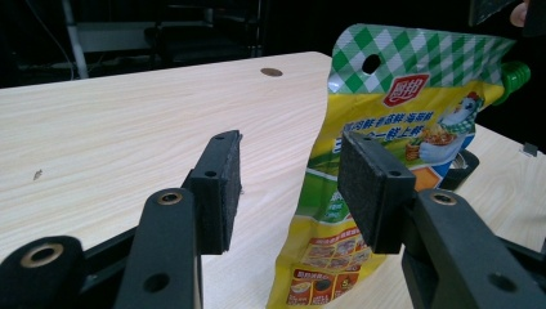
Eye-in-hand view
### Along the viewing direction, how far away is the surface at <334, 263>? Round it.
18 centimetres

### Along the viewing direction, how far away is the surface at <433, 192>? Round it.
7 centimetres

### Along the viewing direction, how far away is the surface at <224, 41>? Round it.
137 centimetres

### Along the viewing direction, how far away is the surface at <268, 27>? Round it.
166 centimetres

